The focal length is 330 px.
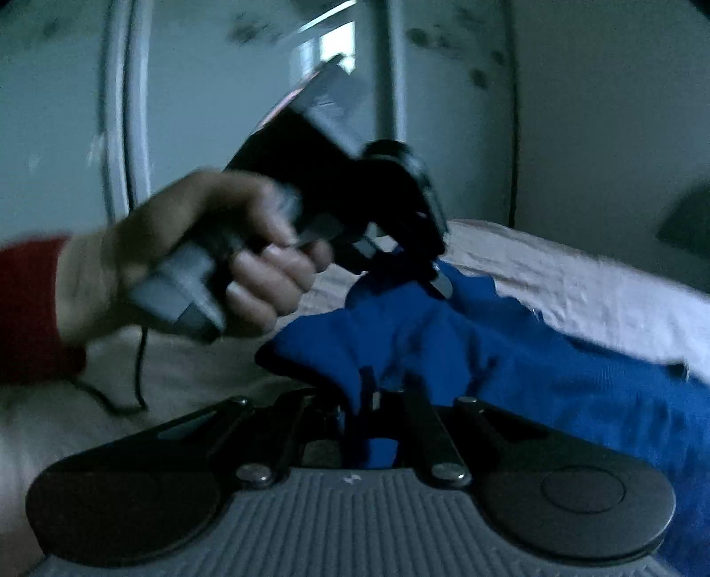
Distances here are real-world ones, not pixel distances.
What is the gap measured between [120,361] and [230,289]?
215mm

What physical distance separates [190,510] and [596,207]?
159.4cm

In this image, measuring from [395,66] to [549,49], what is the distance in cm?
92.0

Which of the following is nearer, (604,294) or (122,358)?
(122,358)

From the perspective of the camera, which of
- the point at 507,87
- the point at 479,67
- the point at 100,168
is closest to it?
the point at 100,168

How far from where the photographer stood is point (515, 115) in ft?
4.23

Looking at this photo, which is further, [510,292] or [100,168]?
[100,168]

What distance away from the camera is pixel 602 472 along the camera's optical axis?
45 mm

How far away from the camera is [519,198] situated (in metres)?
1.44

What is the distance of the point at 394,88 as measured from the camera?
2.791 feet

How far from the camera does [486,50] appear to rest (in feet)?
3.50

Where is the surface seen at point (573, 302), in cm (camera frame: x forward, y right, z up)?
(37.0, 29.3, -0.6)

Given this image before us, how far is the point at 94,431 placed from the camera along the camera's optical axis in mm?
187

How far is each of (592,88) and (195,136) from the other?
60.24 inches

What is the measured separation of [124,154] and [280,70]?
0.43 m

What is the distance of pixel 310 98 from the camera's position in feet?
0.57

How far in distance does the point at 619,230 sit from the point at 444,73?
38.20 inches

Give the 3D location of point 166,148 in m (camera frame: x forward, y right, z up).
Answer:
(0.594, -0.413, 0.329)

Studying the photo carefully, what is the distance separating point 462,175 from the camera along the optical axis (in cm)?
119.7

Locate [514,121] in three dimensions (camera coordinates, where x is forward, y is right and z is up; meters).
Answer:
(1.309, 0.789, 0.855)

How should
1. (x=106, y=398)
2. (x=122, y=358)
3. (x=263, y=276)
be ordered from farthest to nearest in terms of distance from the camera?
(x=122, y=358)
(x=106, y=398)
(x=263, y=276)

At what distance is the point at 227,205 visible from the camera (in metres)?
0.17

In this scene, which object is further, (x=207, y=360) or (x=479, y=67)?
(x=479, y=67)
